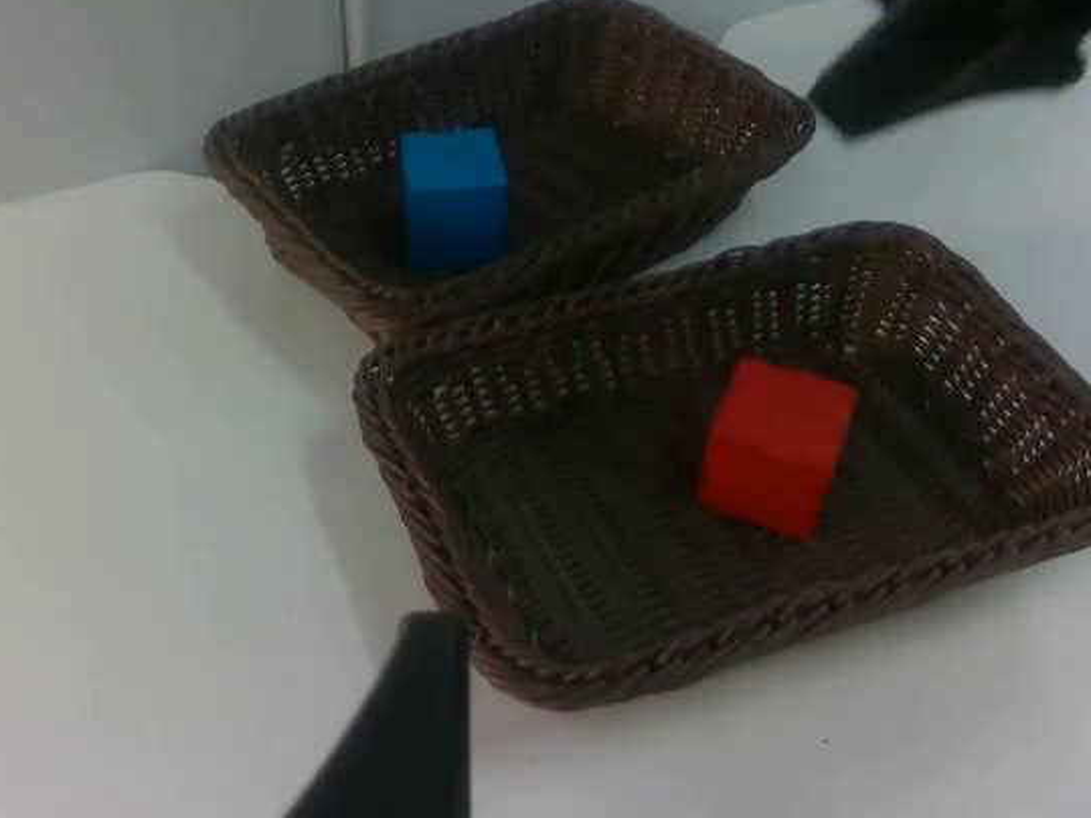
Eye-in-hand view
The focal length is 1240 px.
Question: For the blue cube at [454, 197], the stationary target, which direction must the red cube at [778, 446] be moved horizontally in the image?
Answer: left

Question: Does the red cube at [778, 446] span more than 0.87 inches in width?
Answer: Yes.

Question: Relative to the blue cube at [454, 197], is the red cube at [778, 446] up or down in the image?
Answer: down

